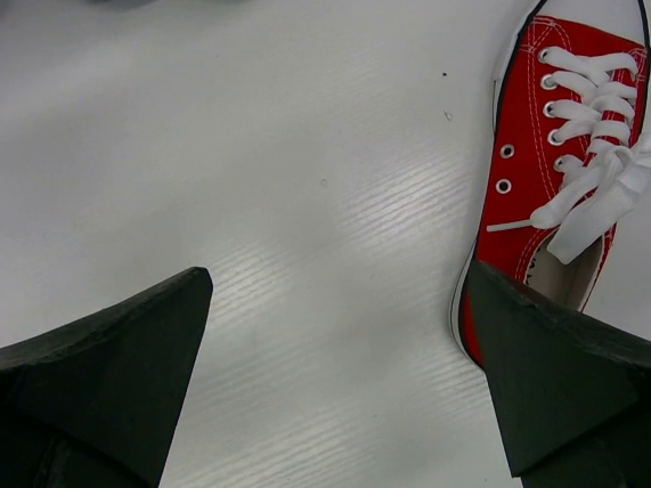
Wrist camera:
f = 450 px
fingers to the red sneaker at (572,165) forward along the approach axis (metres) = 0.083
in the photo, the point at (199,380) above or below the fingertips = below
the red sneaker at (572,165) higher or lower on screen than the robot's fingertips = higher
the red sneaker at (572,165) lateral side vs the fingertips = right
